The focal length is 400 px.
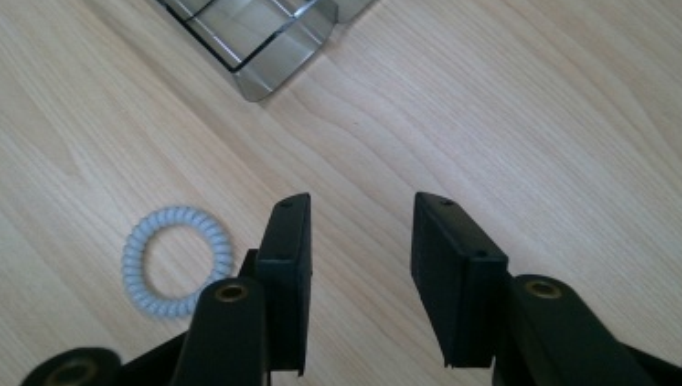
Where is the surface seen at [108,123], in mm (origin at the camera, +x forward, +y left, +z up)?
(199, 119, 35)

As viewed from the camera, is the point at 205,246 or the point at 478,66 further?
the point at 478,66

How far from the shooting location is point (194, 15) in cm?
20.7

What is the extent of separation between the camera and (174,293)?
187 millimetres

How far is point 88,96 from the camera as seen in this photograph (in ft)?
0.657

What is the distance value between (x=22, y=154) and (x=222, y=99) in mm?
103

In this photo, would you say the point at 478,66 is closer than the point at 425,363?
No

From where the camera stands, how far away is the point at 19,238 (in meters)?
0.187

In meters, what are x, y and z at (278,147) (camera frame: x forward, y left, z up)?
(0.201, 0.032, 0.023)

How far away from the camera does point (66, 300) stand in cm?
18.4

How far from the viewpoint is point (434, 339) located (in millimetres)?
190

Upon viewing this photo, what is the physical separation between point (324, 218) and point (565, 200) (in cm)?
12.3

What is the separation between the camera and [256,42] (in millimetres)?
208

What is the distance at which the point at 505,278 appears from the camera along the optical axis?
0.074 m

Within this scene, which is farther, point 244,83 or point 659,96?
point 659,96

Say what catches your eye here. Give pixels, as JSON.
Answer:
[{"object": "box", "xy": [256, 33]}, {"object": "ring", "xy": [178, 262]}]

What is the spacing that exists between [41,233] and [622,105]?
0.304m

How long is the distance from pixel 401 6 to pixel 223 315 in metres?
0.202
